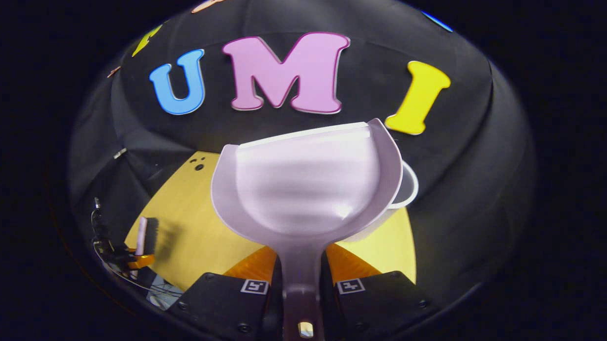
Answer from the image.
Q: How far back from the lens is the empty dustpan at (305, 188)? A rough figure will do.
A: Around 7 in.
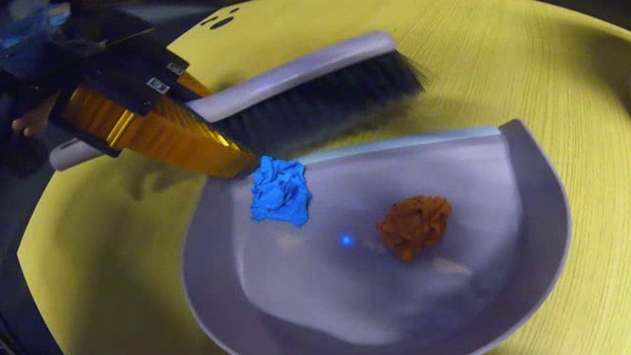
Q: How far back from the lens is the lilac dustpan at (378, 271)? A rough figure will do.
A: Around 6 in.
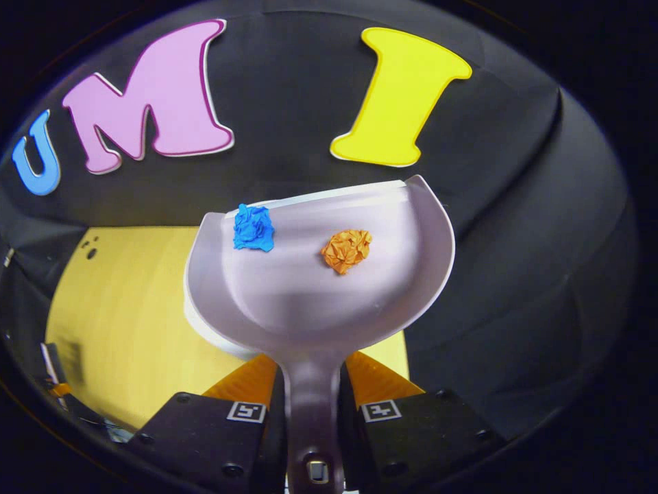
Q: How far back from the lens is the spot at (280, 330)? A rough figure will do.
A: Around 6 in.
